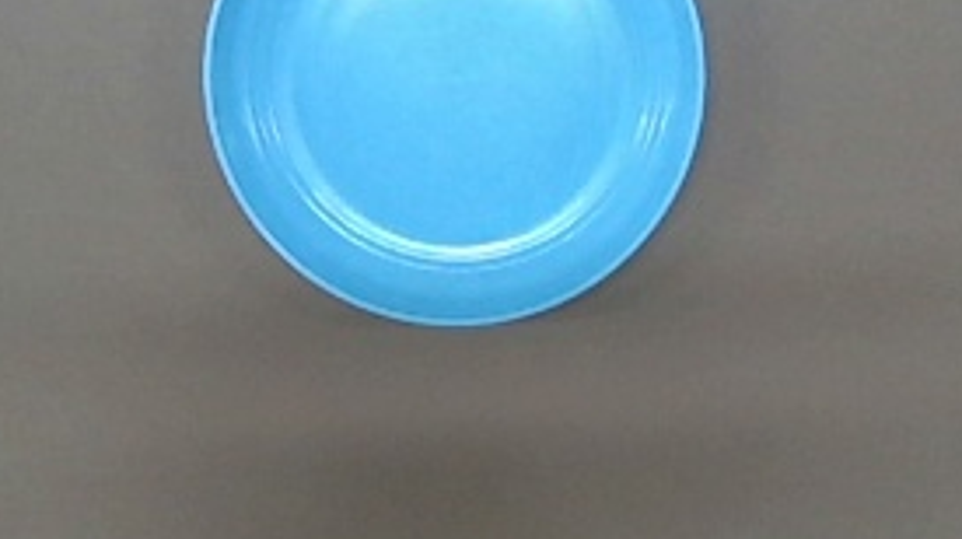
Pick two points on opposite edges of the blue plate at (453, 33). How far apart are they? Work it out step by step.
Physical size ≈ 19.6 cm
Edge pixels: (204, 75), (701, 75)
Apparent size = 701 - 204 = 497 px
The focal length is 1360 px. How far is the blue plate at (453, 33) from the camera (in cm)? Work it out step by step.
Distance = focal length * physical size / apparent size = 1360 * 19.6 / 497 = 53.6 cm
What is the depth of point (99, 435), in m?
0.570
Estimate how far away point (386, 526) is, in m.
0.573
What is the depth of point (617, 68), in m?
0.548
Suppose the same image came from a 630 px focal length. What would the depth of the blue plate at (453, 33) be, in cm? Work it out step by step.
Distance = focal length * physical size / apparent size = 630 * 19.6 / 497 = 24.8 cm
